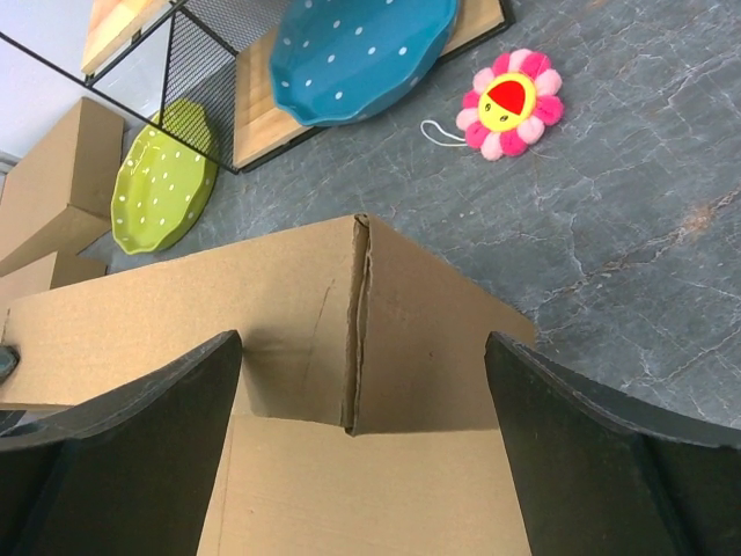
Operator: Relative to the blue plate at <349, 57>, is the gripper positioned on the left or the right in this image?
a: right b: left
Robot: a
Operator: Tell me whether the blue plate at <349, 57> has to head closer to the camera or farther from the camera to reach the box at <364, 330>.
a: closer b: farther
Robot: a
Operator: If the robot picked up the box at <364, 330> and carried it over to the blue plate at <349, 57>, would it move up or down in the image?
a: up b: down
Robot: a
